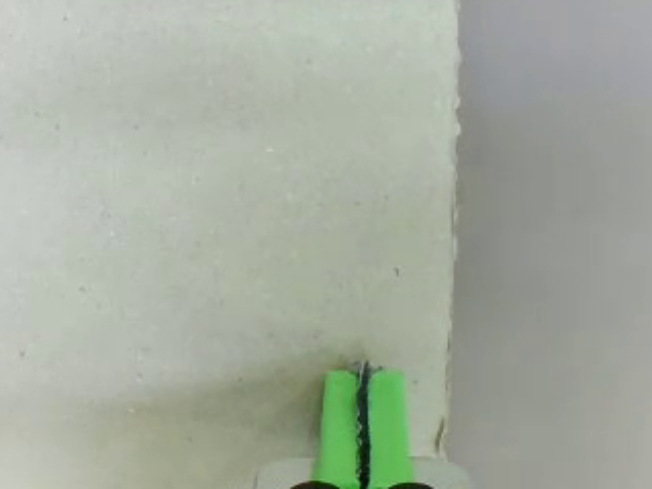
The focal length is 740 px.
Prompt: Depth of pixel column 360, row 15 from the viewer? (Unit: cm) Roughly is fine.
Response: 12 centimeters.

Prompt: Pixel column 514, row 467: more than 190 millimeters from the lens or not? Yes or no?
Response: Yes.

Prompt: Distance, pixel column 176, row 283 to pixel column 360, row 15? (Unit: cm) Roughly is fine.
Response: 6 centimeters.

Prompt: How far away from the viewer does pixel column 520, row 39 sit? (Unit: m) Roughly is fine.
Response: 0.22 meters.

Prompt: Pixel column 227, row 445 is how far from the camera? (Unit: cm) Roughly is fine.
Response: 15 centimeters.

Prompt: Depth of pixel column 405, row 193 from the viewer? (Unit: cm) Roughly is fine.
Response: 13 centimeters.

